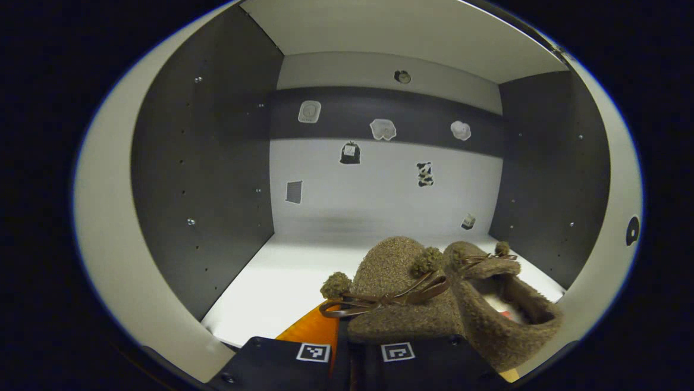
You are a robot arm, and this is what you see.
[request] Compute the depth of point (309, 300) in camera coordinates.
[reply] ~175 millimetres.
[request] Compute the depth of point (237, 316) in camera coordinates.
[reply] ~134 millimetres.
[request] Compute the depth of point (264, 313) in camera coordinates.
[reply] ~146 millimetres.
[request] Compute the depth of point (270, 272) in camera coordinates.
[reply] ~222 millimetres.
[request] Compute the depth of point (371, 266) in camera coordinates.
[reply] ~122 millimetres.
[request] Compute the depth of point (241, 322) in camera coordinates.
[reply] ~127 millimetres.
